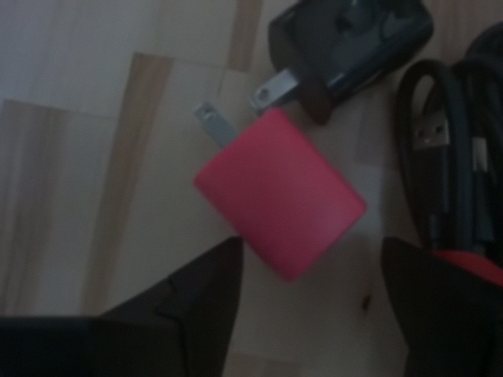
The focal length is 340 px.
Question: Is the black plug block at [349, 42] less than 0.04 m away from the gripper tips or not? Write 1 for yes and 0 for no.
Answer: 0

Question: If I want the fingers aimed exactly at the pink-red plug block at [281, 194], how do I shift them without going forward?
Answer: 0.010 m to the left, then 0.023 m up

